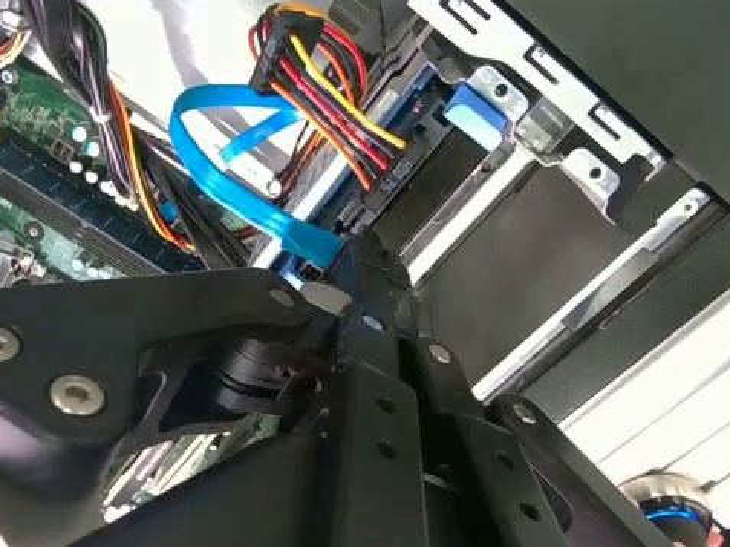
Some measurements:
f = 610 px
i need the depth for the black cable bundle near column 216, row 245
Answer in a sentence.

Seen from the camera, the black cable bundle near column 216, row 245 lies at a depth of 277 millimetres.

